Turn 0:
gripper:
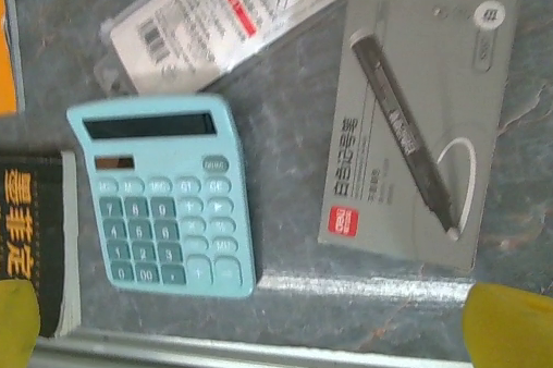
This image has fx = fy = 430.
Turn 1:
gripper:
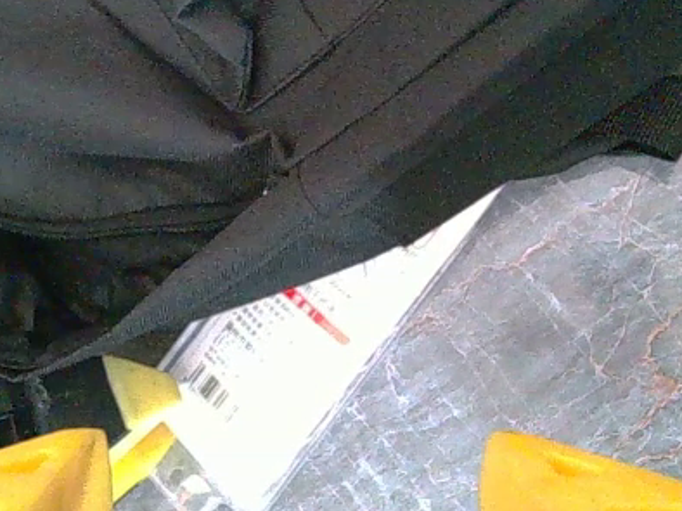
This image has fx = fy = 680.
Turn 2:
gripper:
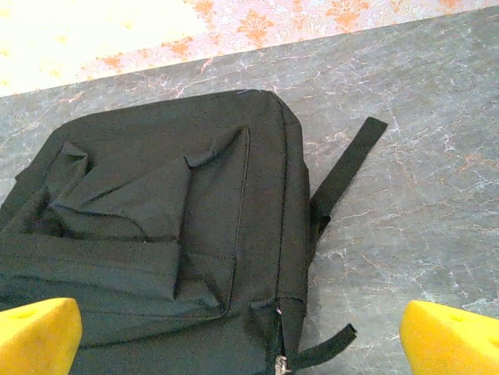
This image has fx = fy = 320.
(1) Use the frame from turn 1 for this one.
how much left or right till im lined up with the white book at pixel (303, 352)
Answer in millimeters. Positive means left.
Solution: -4
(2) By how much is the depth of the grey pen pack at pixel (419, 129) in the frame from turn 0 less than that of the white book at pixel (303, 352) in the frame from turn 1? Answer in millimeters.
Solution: 91
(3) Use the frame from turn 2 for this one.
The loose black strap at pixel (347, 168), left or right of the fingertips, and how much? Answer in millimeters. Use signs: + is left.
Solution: -126
